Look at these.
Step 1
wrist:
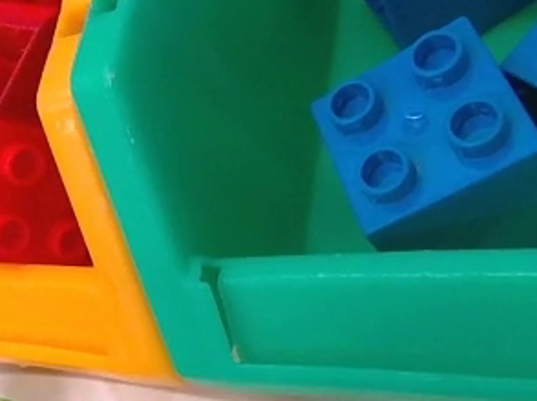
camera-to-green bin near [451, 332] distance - 117 mm
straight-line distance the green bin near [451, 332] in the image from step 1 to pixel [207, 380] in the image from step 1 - 50 mm
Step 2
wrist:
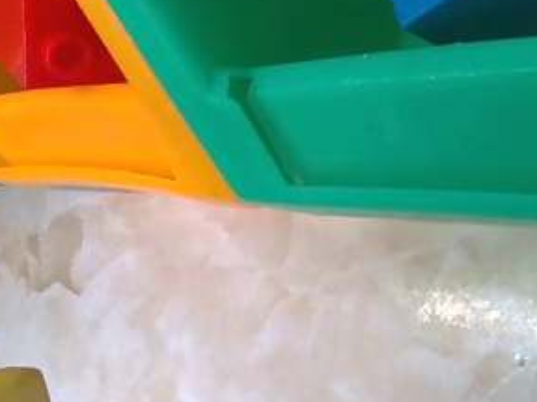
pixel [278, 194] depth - 119 mm
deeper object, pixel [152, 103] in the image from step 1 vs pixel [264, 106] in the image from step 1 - pixel [264, 106] in the image from step 1
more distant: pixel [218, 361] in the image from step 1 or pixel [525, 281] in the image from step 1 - pixel [218, 361] in the image from step 1
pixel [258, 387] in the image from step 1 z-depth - 138 mm
